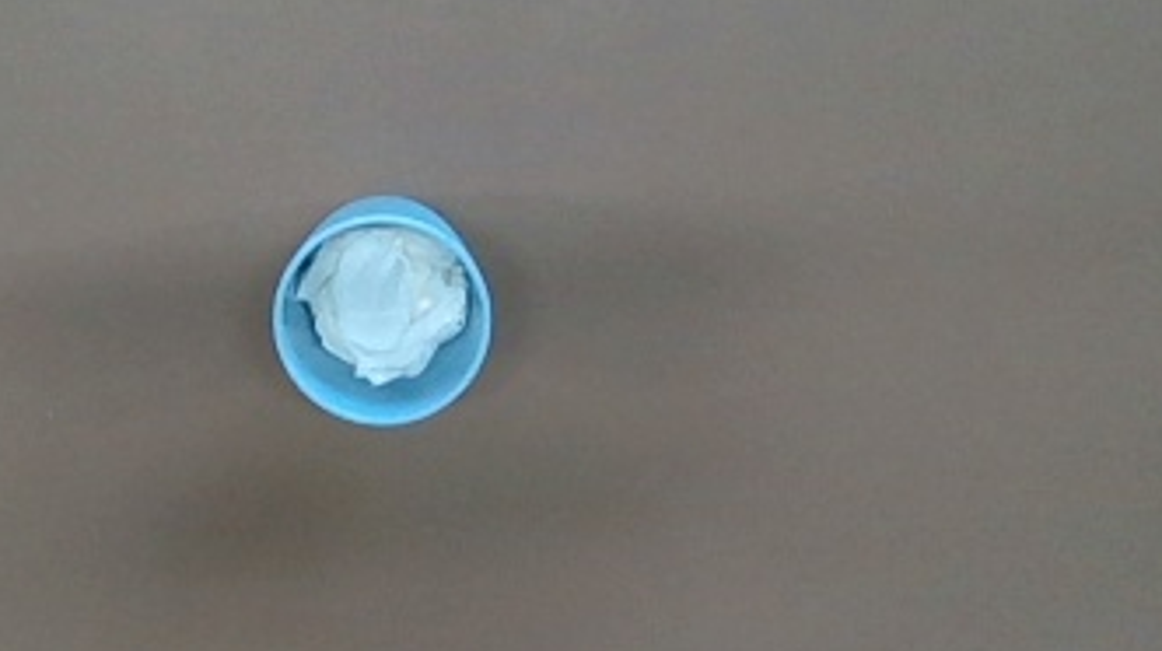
Would you say the blue cup @ column 327, row 379 is wider than 3.5 cm?
1) No 2) Yes

2

